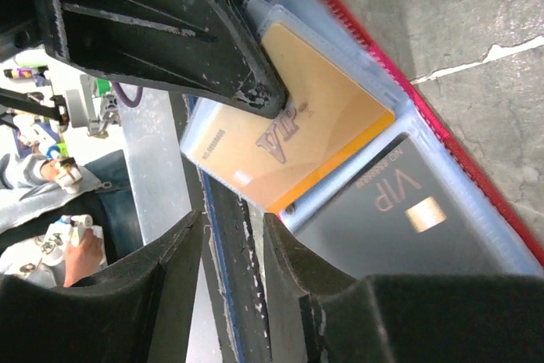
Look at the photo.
* **jaw tips to the tan card near (270, 156) forward along the gripper's axis:** 2.2 centimeters
* **the dark card near (411, 235) horizontal offset from tool tip:** Right by 6.4 centimeters
* **required lateral move for the red cover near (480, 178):** Right
